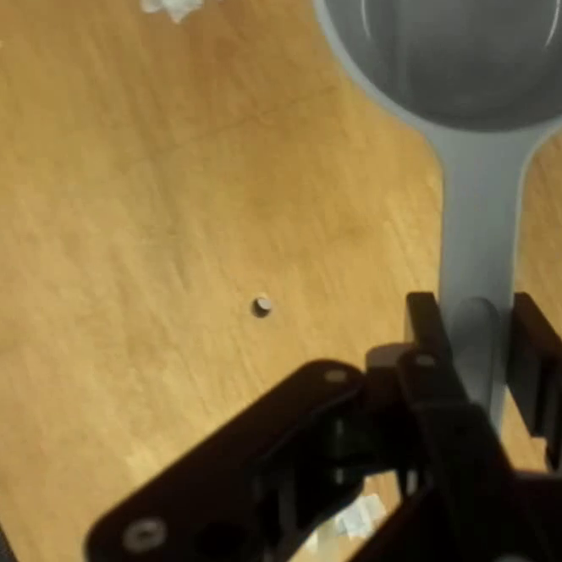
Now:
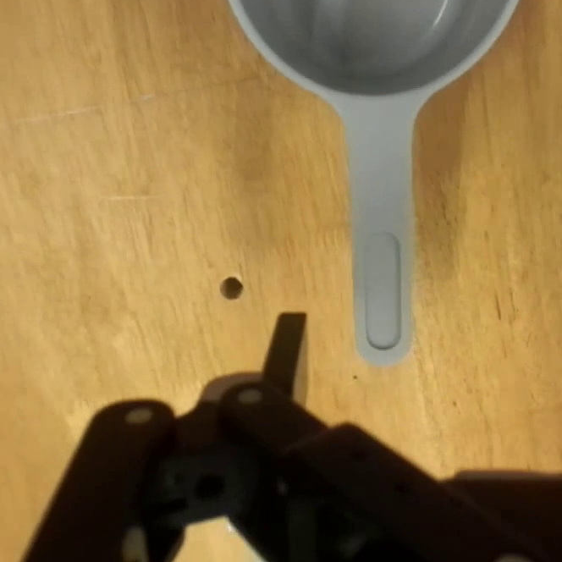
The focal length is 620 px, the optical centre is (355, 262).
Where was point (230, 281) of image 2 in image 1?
[258, 301]
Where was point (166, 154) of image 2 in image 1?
[186, 197]
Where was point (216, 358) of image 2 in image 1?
[256, 376]
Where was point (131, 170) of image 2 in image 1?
[157, 216]
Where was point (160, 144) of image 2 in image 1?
[179, 189]
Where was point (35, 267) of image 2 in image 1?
[82, 319]
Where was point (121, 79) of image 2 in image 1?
[139, 139]
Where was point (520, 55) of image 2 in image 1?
hidden
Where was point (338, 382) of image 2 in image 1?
hidden
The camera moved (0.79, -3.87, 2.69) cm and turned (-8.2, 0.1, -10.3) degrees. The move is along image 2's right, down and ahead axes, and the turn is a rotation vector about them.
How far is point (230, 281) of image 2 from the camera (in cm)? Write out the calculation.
Same point in image 1: (258, 301)
Lens distortion: small
Without the rotation = (258, 301) rotated by (8.2, -0.1, 10.3) degrees = (259, 194)
Disparity in y = 194 − 281 = -87 px
Pixels from centre = 194 − 262 = -68 px
Depth = (focal length × move down − pixels from centre × move ahead) ÷ disparity = (620 × (-3.87) − (-68) × 2.69) ÷ (-87) = (-2399.4 − (-182.92)) ÷ (-87) = -2216.48 ÷ (-87) = 25.5 cm
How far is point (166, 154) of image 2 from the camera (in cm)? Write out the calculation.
Same point in image 1: (186, 197)
Lens distortion: small
Without the rotation = (186, 197) rotated by (8.2, -0.1, 10.3) degrees = (203, 75)
Disparity in y = 75 − 154 = -79 px
Pixels from centre = 75 − 262 = -187 px
Depth = (focal length × move down − pixels from centre × move ahead) ÷ disparity = (620 × (-3.87) − (-187) × 2.69) ÷ (-79) = (-2399.4 − (-503.03)) ÷ (-79) = -1896.37 ÷ (-79) = 24.0 cm
